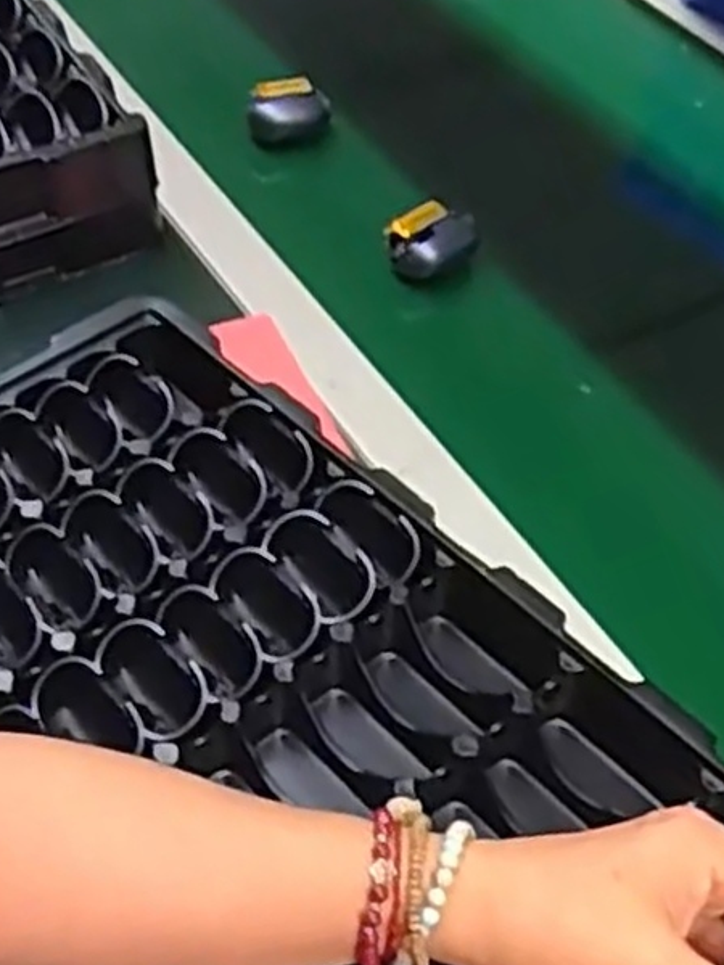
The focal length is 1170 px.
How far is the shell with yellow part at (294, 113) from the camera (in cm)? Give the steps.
Edge pixels: (246, 115), (331, 114)
Real span ≈ 5.7 cm
Span in the image = √((331 - 246)² + (115 - 114)²) = 85 px
Depth = focal length · real span / span in the image = 1170 · 5.7 / 85 = 78.5 cm
